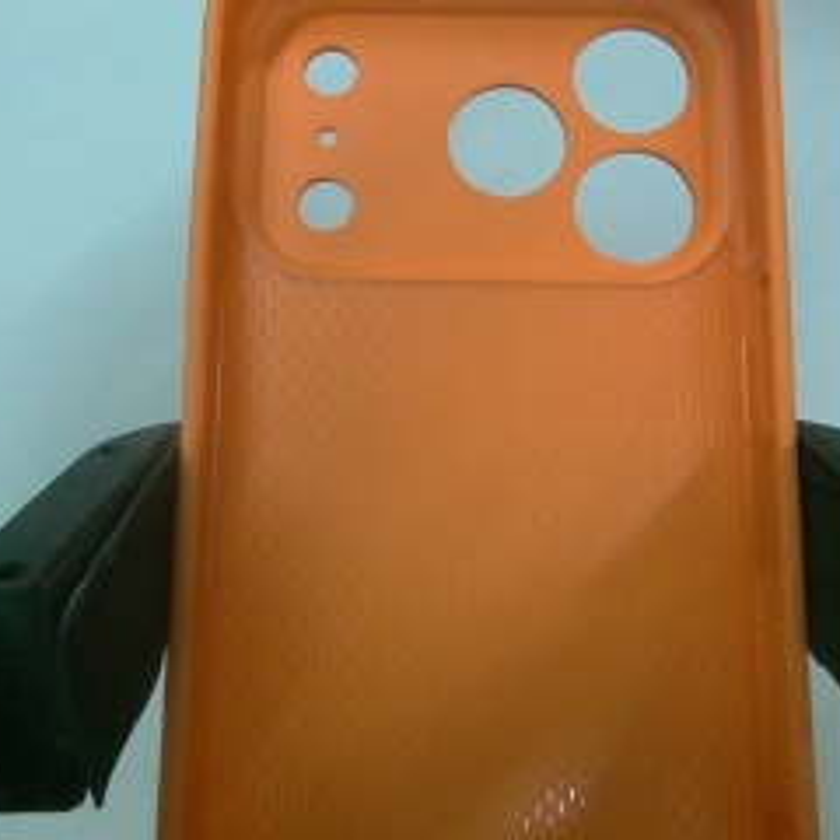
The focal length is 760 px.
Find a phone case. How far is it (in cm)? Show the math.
Position in the image: (491, 656)
Endpoints: (183, 420), (792, 420)
Span in the image = 792 - 183 = 609 px
Real span ≈ 6.9 cm
Distance = focal length × real span / span in the image = 760 × 6.9 / 609 = 8.6 cm
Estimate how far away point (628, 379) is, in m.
0.091
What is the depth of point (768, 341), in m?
0.087
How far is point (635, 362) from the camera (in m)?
0.091
